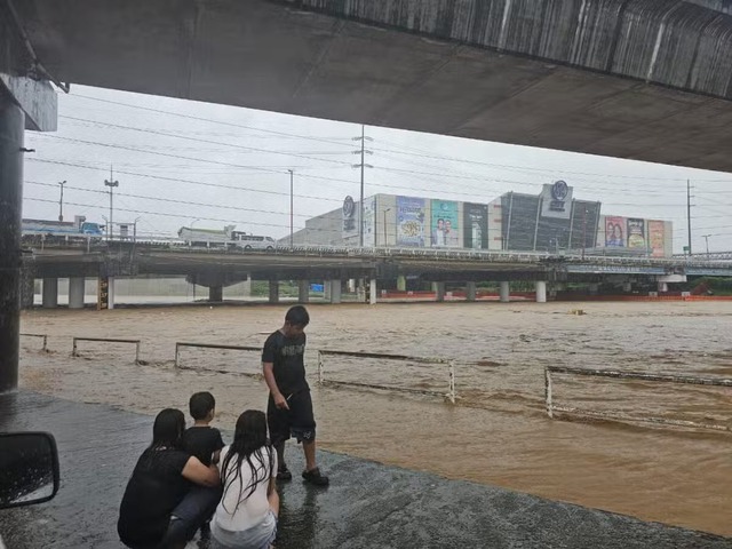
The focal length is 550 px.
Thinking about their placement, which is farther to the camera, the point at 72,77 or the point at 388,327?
the point at 388,327

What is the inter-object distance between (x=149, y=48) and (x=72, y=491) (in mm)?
6554

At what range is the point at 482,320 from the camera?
39312mm

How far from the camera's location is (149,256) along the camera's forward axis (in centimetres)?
5403

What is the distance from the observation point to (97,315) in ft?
150

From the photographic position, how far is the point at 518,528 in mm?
4262

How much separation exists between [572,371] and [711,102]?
6532mm

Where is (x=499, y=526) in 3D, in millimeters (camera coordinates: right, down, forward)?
(1037, 1964, 4305)

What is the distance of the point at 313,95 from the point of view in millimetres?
10688

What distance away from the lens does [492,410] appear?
32.3 feet

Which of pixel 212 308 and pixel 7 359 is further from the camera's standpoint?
pixel 212 308

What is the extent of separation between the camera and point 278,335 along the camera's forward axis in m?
5.35

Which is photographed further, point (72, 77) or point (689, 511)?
point (72, 77)

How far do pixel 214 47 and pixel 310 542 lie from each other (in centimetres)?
736

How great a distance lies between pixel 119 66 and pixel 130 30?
139 cm

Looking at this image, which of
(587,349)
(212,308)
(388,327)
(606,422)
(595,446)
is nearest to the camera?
(595,446)

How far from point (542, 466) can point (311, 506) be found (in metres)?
3.23

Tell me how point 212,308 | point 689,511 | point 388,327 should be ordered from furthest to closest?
point 212,308 → point 388,327 → point 689,511

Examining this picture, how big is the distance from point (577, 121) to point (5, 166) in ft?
37.1

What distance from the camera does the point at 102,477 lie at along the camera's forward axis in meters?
5.50

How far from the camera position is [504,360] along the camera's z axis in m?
17.8

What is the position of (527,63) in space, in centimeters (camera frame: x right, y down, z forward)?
(266, -347, 909)

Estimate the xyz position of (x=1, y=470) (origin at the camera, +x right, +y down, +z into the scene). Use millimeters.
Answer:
(-1353, 728, 2053)
